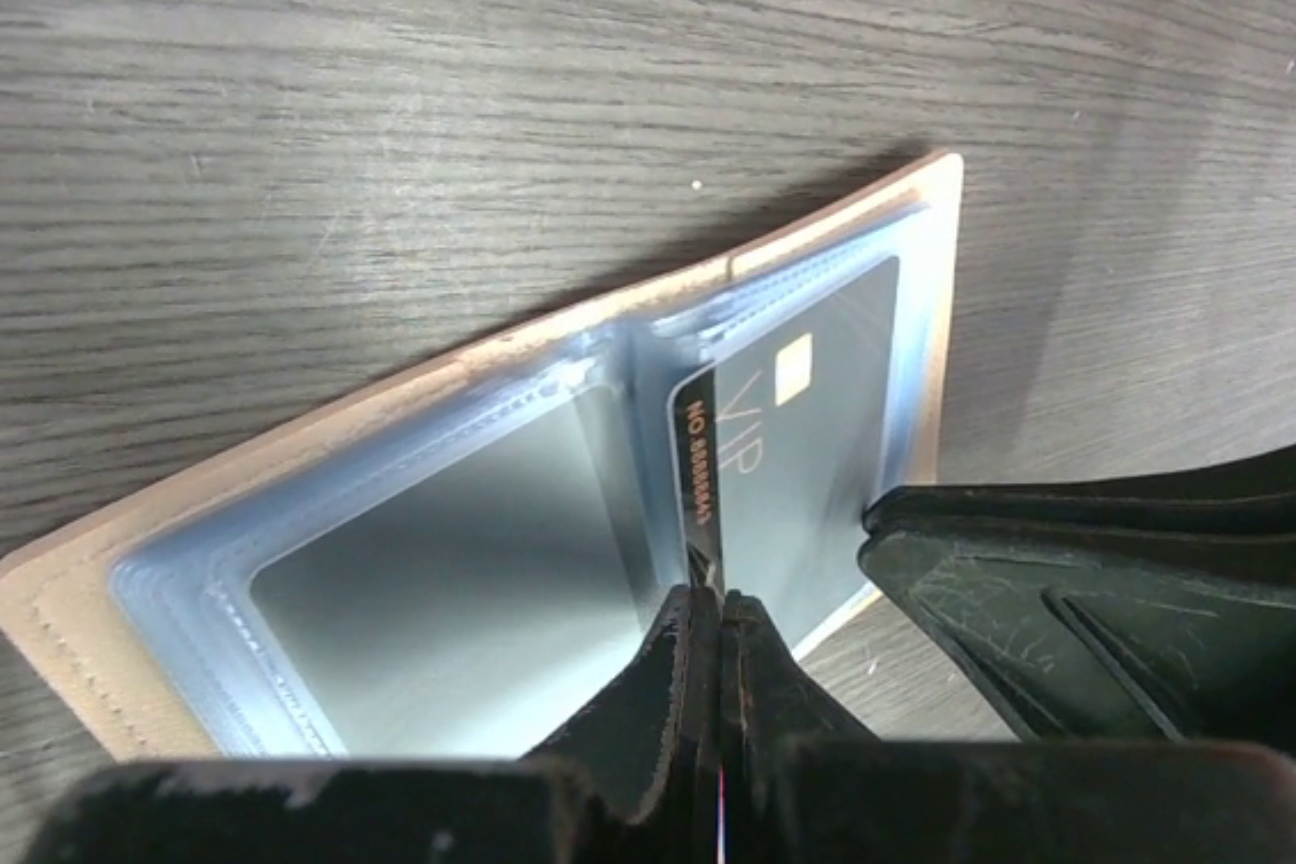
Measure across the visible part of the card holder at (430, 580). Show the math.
Physical span ≈ 15.8 cm
Edge pixels: (85, 720), (940, 374)
Apparent span = √((940 - 85)² + (720 - 374)²) = 922 px
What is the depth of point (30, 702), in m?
0.10
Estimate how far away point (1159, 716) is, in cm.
17.2
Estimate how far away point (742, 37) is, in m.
0.13
